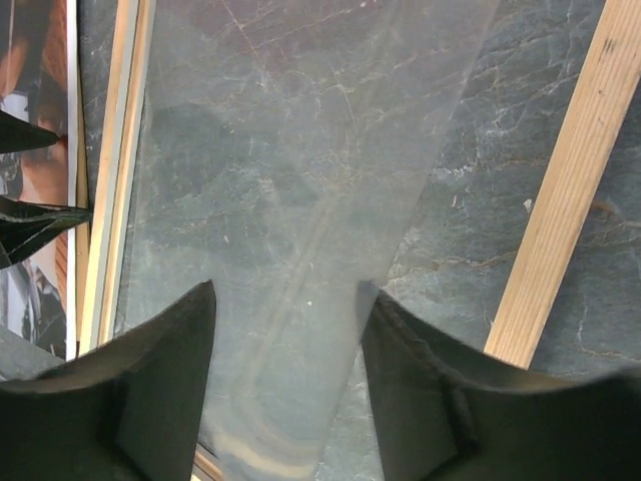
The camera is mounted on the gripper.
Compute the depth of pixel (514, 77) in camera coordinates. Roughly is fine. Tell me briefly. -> Pixel (514, 77) has a depth from the camera of 206 millimetres.
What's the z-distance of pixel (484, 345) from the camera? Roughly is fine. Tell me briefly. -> Pixel (484, 345) appears at a camera distance of 220 millimetres.
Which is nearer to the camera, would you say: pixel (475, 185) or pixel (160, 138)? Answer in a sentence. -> When pixel (475, 185) and pixel (160, 138) are compared by distance to the camera, the closer is pixel (475, 185).
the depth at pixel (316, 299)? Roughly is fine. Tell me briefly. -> From the lens, pixel (316, 299) is about 269 millimetres away.
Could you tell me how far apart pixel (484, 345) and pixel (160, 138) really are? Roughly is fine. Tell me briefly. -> From pixel (484, 345) to pixel (160, 138) it is 271 millimetres.
